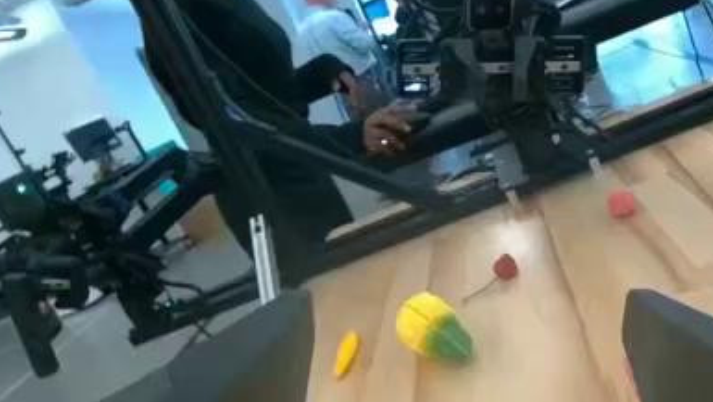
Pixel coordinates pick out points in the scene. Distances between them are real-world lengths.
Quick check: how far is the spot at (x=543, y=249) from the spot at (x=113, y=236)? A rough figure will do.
~55 cm

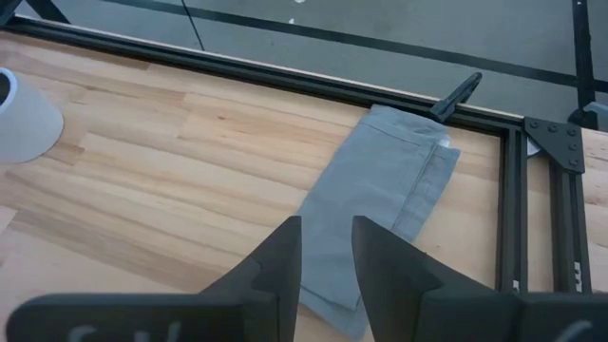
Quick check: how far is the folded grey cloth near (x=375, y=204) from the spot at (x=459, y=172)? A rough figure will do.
~11 cm

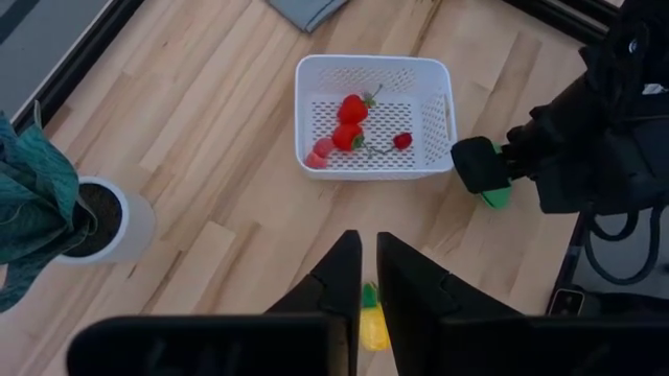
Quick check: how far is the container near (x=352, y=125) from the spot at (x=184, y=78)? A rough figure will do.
~25 cm

